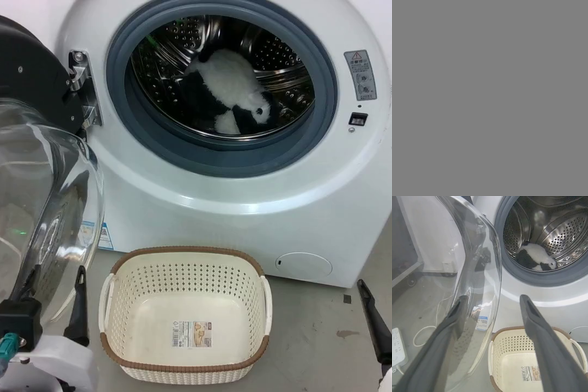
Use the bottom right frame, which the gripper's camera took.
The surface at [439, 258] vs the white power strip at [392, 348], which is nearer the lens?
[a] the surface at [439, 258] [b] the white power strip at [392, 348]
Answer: [b]
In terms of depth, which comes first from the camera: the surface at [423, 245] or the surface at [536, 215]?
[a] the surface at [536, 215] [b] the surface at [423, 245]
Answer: [a]
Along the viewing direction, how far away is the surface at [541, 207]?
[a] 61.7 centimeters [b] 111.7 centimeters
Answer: [a]
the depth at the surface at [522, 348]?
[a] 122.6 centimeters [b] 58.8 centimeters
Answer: [b]
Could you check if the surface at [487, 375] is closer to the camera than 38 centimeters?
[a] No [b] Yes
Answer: [a]
